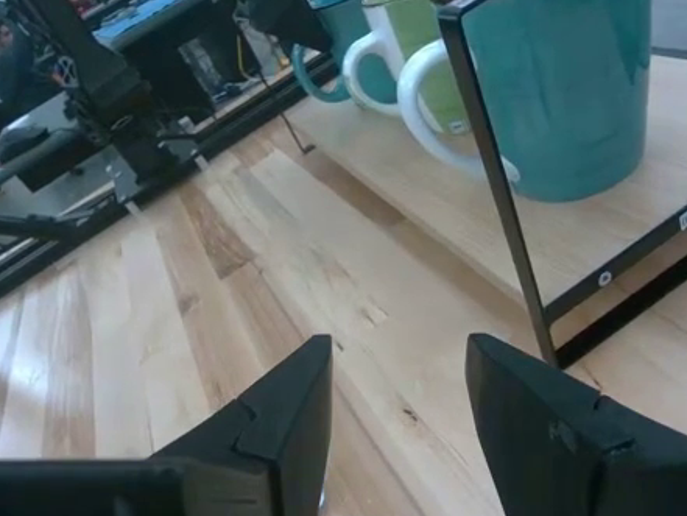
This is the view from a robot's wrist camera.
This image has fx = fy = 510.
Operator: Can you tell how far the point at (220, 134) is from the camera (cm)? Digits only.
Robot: 69.9
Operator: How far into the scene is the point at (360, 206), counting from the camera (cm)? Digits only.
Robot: 44.0
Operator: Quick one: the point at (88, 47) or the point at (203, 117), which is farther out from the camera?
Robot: point at (203, 117)
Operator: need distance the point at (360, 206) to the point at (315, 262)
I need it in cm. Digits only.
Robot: 6.9
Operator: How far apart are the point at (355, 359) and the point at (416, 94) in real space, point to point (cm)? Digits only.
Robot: 16.4
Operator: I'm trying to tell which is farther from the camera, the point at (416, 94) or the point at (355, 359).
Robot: point at (355, 359)
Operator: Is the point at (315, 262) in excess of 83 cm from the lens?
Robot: No
